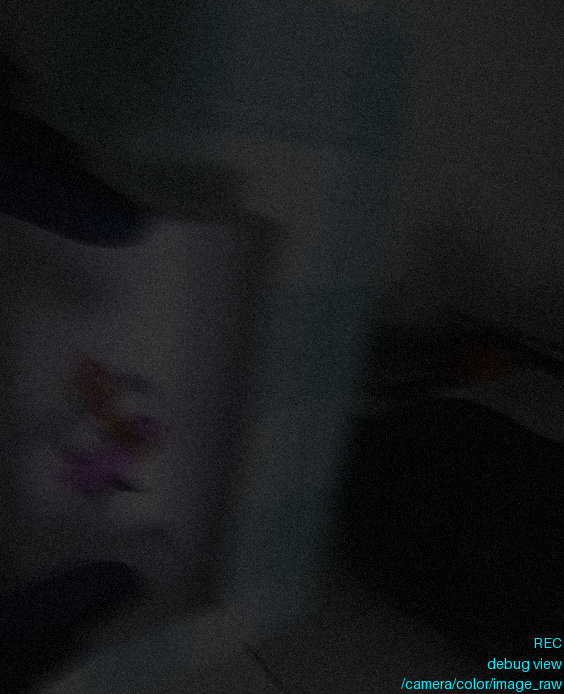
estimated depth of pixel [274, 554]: 35.5 centimetres
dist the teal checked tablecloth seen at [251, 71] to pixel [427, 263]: 88.9 centimetres
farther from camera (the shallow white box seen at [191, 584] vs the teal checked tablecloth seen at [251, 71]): The shallow white box
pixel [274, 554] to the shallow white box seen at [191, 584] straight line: 12.1 centimetres
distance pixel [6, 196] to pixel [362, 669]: 51.8 centimetres
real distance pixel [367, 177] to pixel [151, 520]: 21.7 centimetres
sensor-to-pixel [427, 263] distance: 104.5 centimetres
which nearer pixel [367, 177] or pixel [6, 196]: Pixel [6, 196]
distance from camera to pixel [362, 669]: 45.2 centimetres
